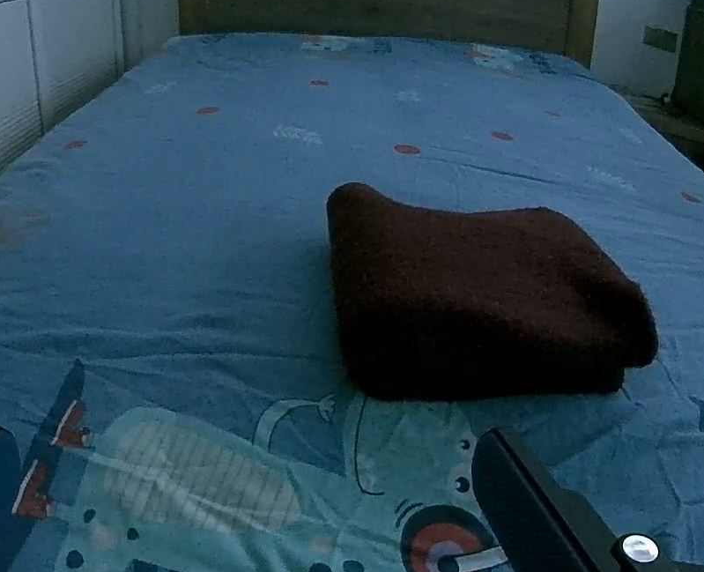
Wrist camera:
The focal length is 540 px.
**Question:** How far is the point at x=42, y=171 from where the picture was taken in centimeters? Format: JSON
**Answer:** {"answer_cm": 67}

**Question:** Give the depth of the point at x=341, y=510 relative to the camera. Report lengths in centimeters. Format: JSON
**Answer:** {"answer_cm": 31}

**Question:** Say the depth of the point at x=138, y=51. Report lengths in centimeters. Format: JSON
**Answer:** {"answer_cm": 184}

**Question:** What is the distance between the camera and the point at x=552, y=71 in centimeters? Format: JSON
**Answer:** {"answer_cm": 156}

